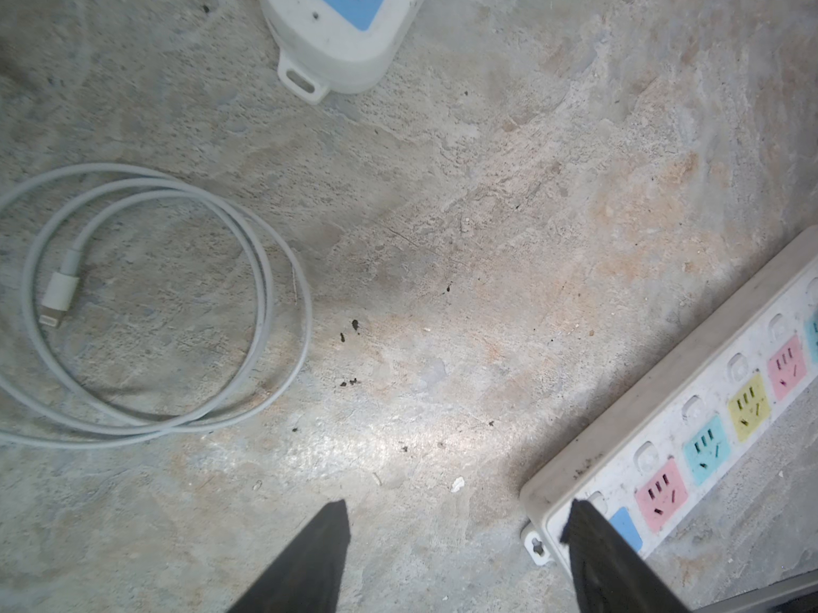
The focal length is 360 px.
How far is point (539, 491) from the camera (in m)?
0.203
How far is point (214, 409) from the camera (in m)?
0.156
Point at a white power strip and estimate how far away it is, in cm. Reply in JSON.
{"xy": [644, 463], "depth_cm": 21.0}
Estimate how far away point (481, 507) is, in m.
0.208
